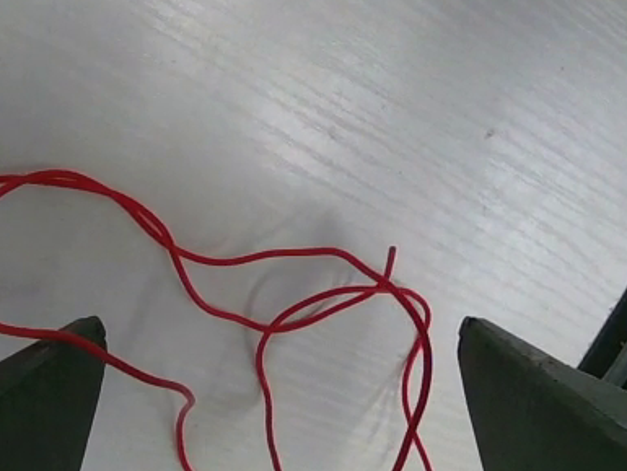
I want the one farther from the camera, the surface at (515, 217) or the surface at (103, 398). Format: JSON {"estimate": "surface at (515, 217)"}
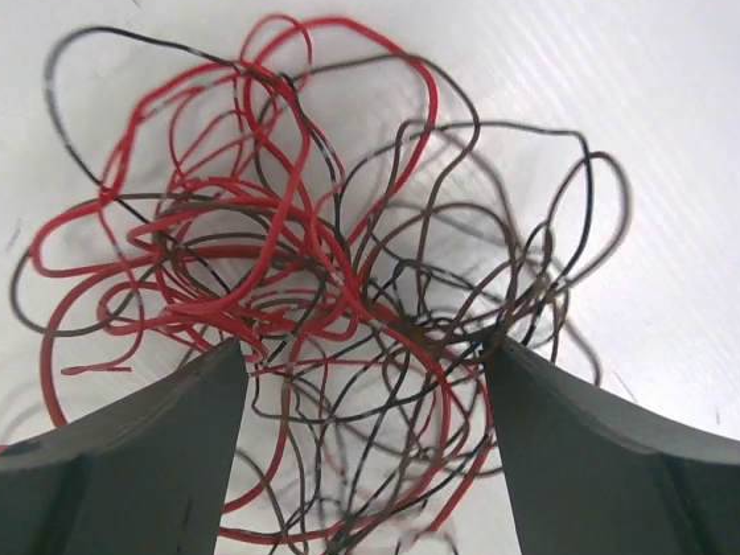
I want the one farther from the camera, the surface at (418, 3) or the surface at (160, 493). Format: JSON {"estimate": "surface at (418, 3)"}
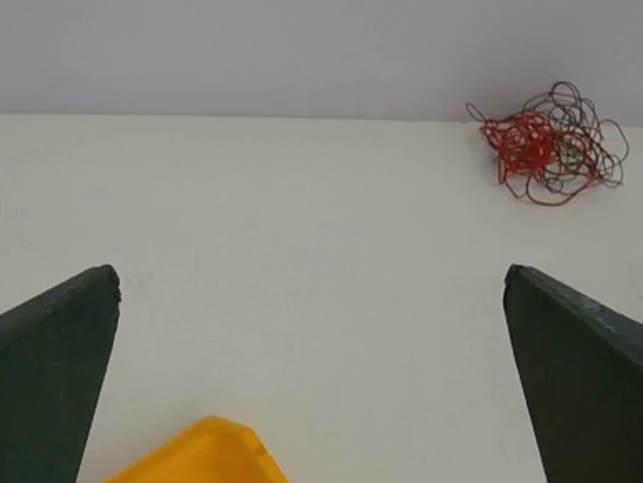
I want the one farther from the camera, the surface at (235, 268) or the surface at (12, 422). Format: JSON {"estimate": "surface at (235, 268)"}
